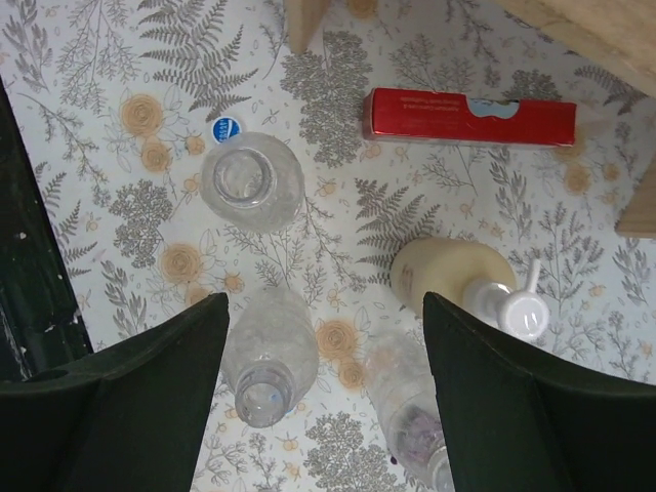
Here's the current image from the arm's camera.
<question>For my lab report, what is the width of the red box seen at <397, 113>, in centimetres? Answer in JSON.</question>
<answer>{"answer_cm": 4}</answer>
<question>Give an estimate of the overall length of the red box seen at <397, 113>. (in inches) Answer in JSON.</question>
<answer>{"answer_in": 8}</answer>
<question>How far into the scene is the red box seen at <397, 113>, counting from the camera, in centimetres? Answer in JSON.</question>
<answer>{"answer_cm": 35}</answer>
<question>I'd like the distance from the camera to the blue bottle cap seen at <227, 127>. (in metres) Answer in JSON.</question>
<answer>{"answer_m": 0.37}</answer>
